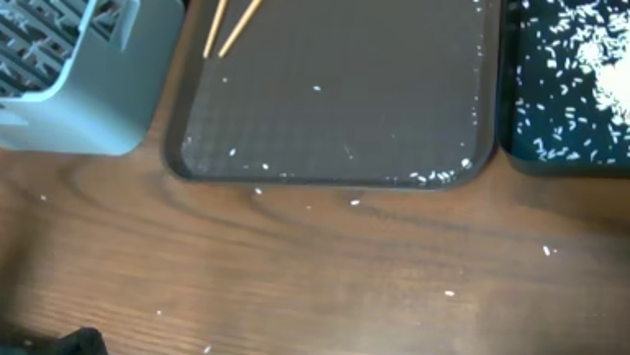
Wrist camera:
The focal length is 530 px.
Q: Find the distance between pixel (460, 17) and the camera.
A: Roughly 45.1 centimeters from the viewpoint.
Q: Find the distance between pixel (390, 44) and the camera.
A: Roughly 46.6 centimeters from the viewpoint.
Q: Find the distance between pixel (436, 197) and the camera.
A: Roughly 40.0 centimeters from the viewpoint.
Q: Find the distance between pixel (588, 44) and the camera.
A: Roughly 39.8 centimeters from the viewpoint.
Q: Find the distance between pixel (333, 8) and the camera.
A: Roughly 50.6 centimeters from the viewpoint.
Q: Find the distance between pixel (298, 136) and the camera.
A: Roughly 46.5 centimeters from the viewpoint.
